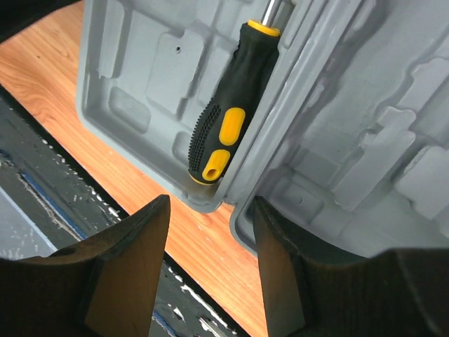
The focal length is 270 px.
**If the tool case at <344, 147> were slid sideways to the farther side edge of the photo, which edge would it reach, right or left?**
left

**Suppose a camera move to centre the tool case at <344, 147> is too large. Which side of centre will the tool case at <344, 147> end up on, left or right?**
left

